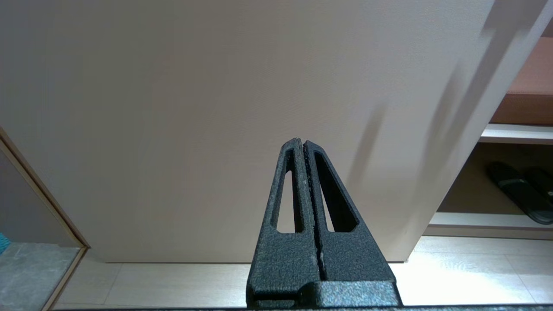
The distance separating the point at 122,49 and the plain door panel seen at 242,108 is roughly 21.2cm.
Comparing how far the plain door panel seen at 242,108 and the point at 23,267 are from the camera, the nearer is the plain door panel seen at 242,108.
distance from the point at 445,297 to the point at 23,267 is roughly 126.0cm
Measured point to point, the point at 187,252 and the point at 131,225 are 17.3cm apart.
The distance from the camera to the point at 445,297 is 81.6cm.
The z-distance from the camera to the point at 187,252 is 80.8cm.
